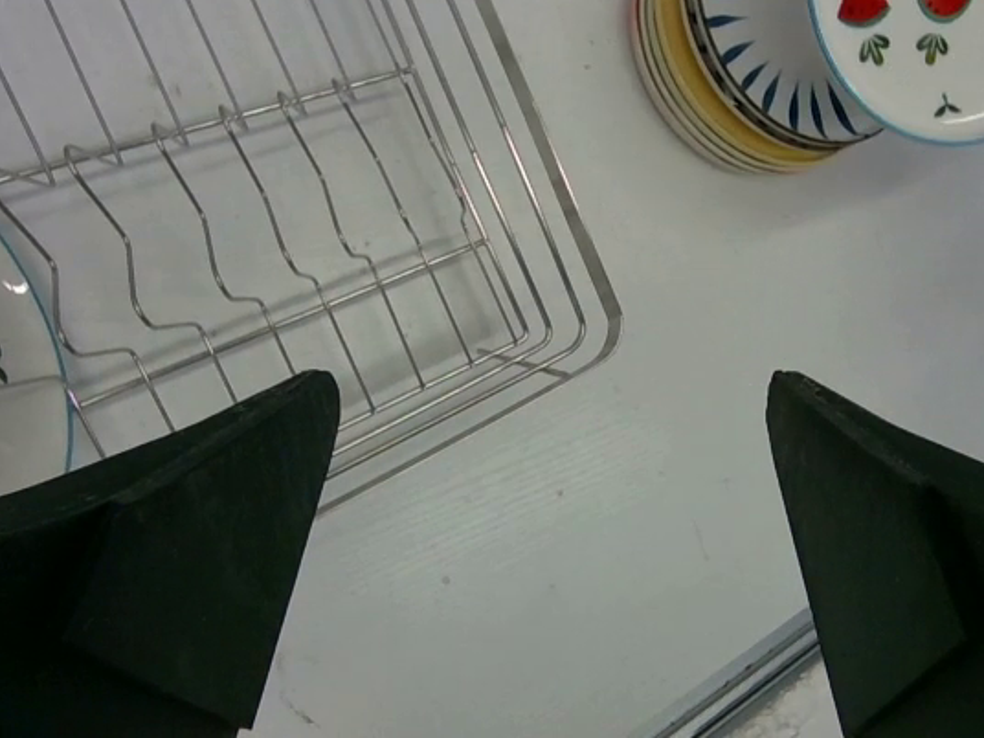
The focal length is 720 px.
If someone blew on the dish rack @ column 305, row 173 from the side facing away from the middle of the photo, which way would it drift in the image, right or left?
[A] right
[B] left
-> [A] right
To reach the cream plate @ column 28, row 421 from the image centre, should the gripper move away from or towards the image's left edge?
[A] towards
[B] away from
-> [A] towards
